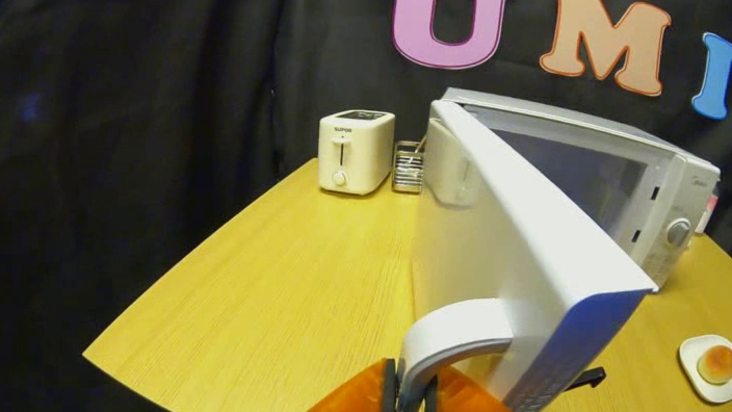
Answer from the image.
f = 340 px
The surface at 525,275 sits 9.4 centimetres from the camera.
The camera depth at the surface at 262,388 is 25.9 centimetres.
The segment joining the surface at 415,118 and the surface at 298,258 has a length of 53.7 centimetres.
The surface at 525,275 lies at a distance from the surface at 341,410 of about 8.1 centimetres.
In this image, the depth of the surface at 144,175 is roughly 55.8 centimetres.
The camera is separated from the surface at 341,410 by 9.3 centimetres.
In this photo, of the surface at 298,258 and the surface at 317,128, the one closer to the camera is the surface at 298,258.
From the viewpoint of this photo, the surface at 415,118 is 81.8 centimetres away.
